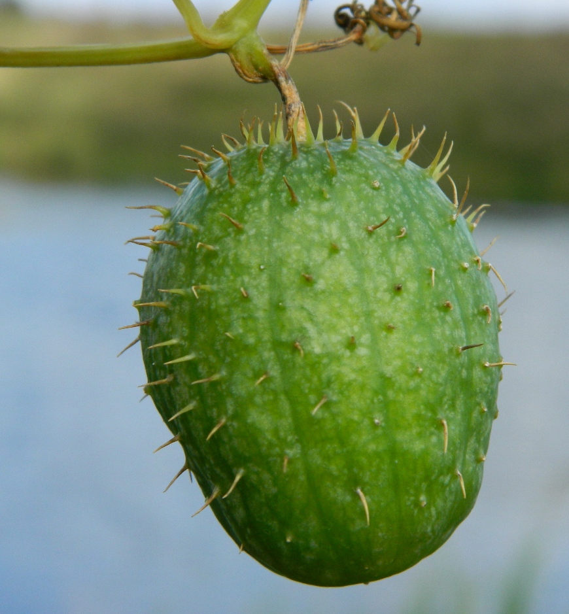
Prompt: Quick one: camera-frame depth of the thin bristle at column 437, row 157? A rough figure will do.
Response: 130mm.

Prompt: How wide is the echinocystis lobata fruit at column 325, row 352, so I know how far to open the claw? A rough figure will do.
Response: 35mm.

